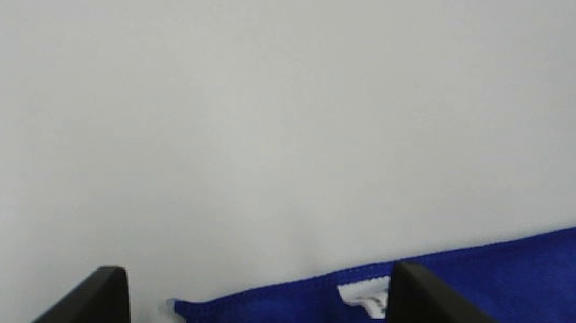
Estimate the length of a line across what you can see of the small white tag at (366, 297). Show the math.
Actual size ≈ 1.4 cm
Edge pixels: (363, 281), (370, 317)
Apparent size = √((370 − 363)² + (317 − 281)²) = 37 px
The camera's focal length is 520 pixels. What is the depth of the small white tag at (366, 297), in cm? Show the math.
Depth = focal length × actual size / apparent size = 520 × 1.4 / 37 = 19.7 cm
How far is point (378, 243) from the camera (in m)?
0.226
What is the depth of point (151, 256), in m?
0.203
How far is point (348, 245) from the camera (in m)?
0.222
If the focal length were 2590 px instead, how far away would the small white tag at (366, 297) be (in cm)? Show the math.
Depth = focal length × actual size / apparent size = 2590 × 1.4 / 37 = 98.0 cm
